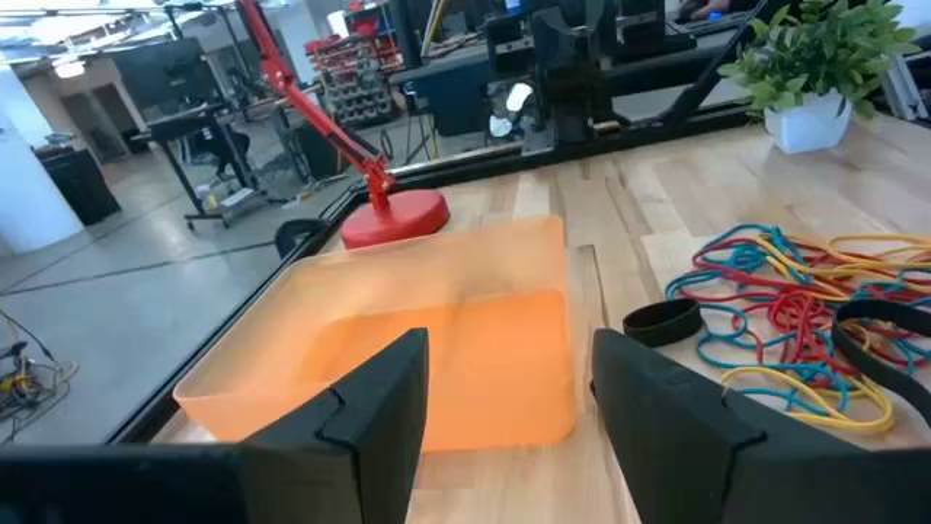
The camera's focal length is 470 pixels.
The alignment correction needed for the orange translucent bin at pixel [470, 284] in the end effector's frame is 1 cm to the left and 8 cm down.
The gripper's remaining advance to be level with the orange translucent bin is 23 cm.
